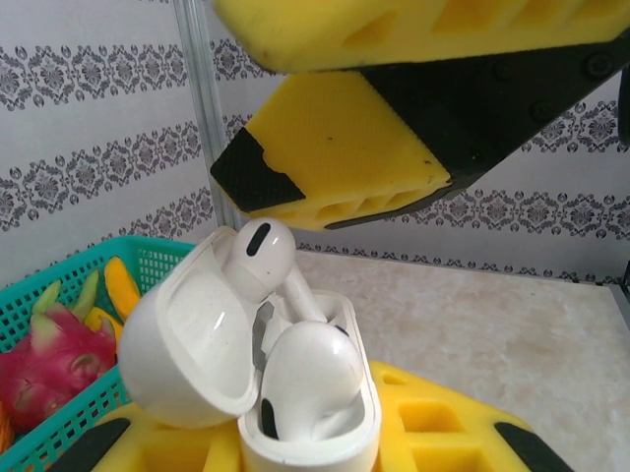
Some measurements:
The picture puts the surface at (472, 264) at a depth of 27.0 in.
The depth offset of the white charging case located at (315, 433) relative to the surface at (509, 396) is -13.0 in.
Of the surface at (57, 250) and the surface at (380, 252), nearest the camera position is the surface at (57, 250).
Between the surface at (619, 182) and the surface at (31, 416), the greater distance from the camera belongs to the surface at (619, 182).
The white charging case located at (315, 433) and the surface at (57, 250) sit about 23.3 in from each other.
